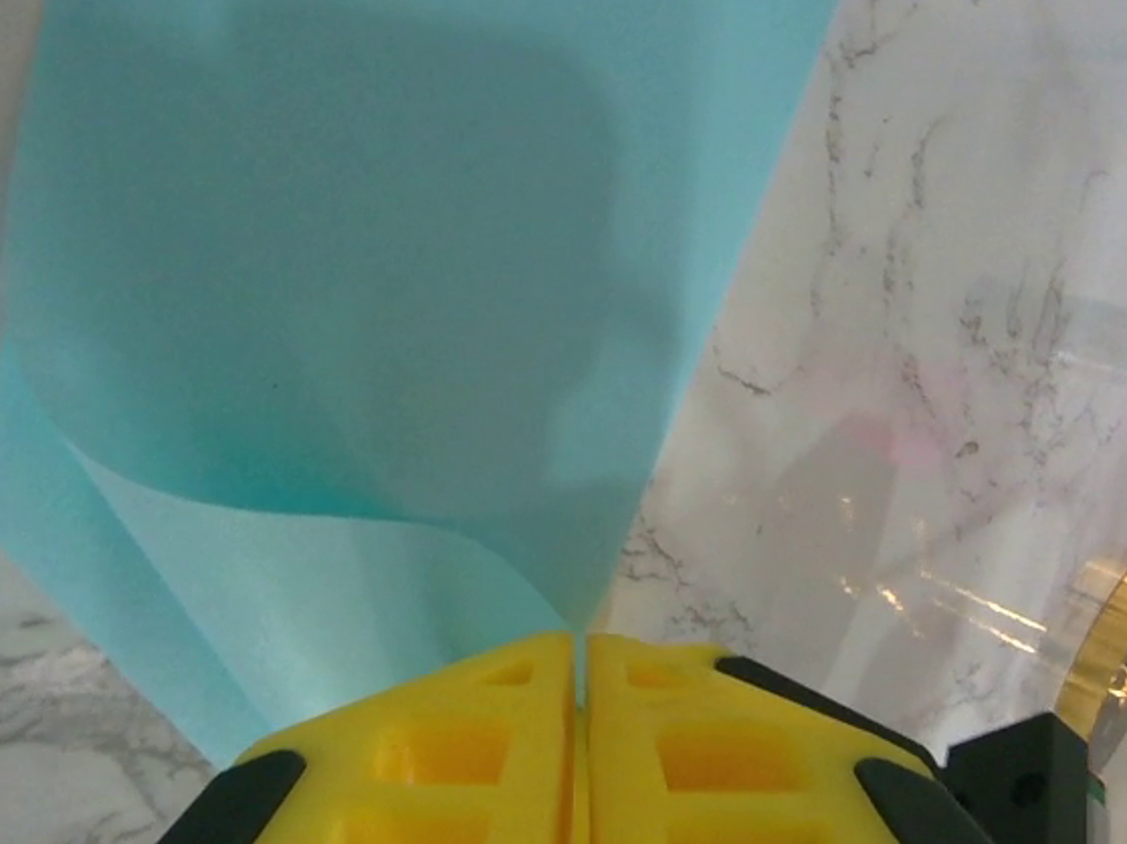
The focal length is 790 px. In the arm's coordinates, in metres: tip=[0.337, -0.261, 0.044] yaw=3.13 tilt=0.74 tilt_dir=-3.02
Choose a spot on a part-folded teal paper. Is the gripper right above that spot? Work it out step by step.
Part-folded teal paper: at (380, 225)
Where the gripper would land: (436, 561)
Gap right in the picture ≈ -0.004 m
Gap up in the picture ≈ 0.049 m
Picture right, in the arm's axes = (cos(yaw), sin(yaw)) = (cos(3.13), sin(3.13)) = (-1.000, 0.012)
Picture up, in the arm's axes = (-sin(yaw), cos(yaw)) = (-0.012, -1.000)
Move = gap right * picture right + gap up * picture up = -0.004 * (-1.000, 0.012) + 0.049 * (-0.012, -1.000) = (0.003, -0.049) m
Target = tip + move = (0.337, -0.261) + (0.003, -0.049) = (0.340, -0.310) m
Length of the move = sqrt(0.003^2 + (-0.049)^2) = 0.049 m
Lined up (within 0.02 m)? 0.049 >= 0.02, so no
